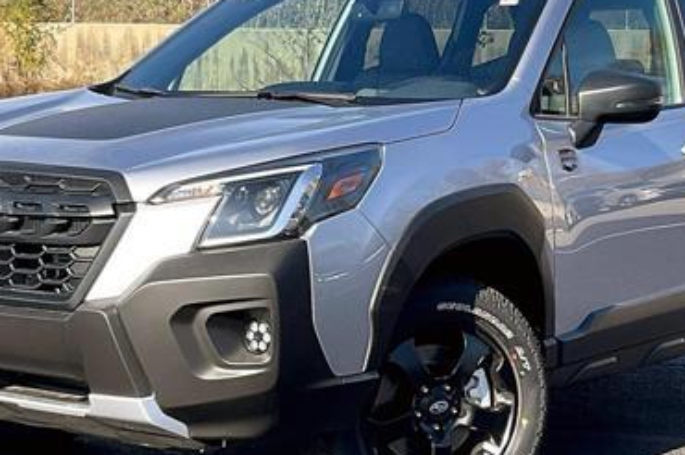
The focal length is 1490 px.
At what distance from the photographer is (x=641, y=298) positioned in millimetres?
5423

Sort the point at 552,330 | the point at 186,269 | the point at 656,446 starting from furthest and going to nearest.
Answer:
the point at 656,446
the point at 552,330
the point at 186,269

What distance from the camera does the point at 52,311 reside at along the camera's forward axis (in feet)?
13.7

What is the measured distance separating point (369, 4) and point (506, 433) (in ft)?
5.87

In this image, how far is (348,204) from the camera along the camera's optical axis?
4.31 metres

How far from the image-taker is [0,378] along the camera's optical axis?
14.4ft

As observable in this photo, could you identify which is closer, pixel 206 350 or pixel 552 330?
pixel 206 350

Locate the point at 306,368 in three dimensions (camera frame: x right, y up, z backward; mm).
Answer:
(-102, -400, -4206)

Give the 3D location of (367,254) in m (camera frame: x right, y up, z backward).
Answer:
(0.07, -0.08, -4.31)

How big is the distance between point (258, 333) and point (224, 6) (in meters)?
2.43

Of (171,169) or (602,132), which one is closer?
(171,169)

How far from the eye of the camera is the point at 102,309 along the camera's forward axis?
4.12m

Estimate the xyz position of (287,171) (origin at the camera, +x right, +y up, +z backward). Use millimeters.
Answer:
(-155, 160, -4229)

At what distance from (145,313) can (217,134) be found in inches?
26.4

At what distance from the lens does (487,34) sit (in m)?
5.30

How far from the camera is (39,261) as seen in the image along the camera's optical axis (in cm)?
425

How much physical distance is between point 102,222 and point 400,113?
106 centimetres

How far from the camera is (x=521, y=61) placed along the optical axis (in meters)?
5.13

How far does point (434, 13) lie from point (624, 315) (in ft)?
4.29

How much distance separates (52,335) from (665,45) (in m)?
2.89

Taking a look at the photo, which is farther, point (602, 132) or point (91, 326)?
point (602, 132)

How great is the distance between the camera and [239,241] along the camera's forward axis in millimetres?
4124

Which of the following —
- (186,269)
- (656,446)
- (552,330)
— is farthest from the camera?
(656,446)
